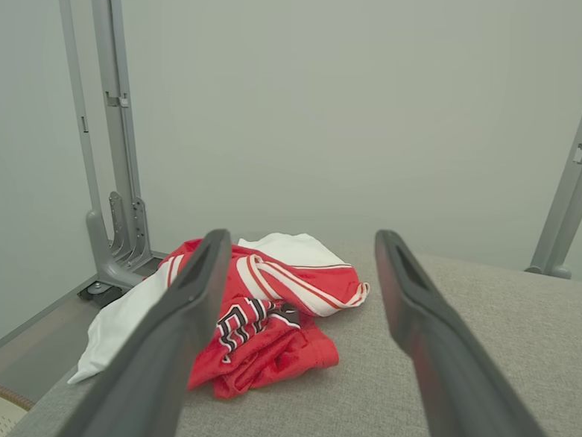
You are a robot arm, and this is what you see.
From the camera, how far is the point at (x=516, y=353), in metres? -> 0.331
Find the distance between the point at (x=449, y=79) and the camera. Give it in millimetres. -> 680
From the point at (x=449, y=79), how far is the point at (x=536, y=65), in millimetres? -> 143
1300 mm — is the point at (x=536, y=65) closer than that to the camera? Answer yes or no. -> yes
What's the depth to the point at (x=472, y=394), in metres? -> 0.061
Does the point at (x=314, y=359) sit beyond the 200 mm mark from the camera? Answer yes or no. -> yes
